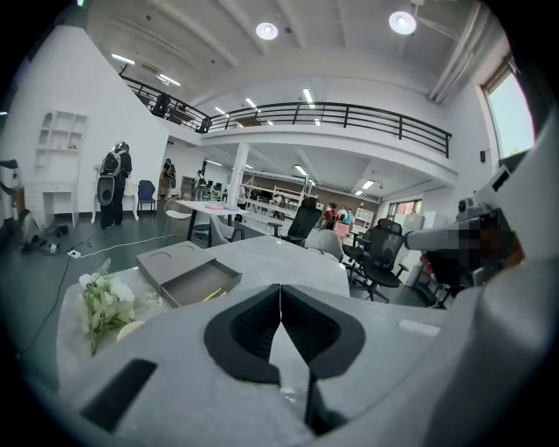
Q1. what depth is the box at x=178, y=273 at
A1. 328 mm

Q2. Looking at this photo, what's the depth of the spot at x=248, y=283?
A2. 459 mm

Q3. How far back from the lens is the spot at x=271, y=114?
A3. 3467 mm

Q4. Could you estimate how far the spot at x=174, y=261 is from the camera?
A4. 369 mm

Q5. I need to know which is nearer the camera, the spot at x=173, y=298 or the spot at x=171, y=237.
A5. The spot at x=173, y=298

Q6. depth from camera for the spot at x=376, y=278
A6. 1327 mm

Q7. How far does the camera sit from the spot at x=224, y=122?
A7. 4028 mm

